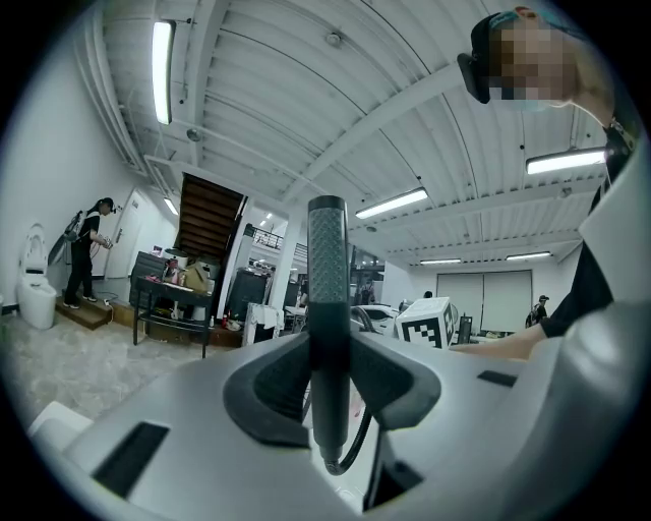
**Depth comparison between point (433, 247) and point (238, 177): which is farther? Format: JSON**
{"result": "point (433, 247)"}

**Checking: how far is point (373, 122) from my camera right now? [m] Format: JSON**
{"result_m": 1.08}

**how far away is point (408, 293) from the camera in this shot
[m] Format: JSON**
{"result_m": 5.42}

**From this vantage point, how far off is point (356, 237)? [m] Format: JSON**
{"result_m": 3.91}

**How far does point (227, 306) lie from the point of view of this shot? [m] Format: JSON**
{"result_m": 2.37}

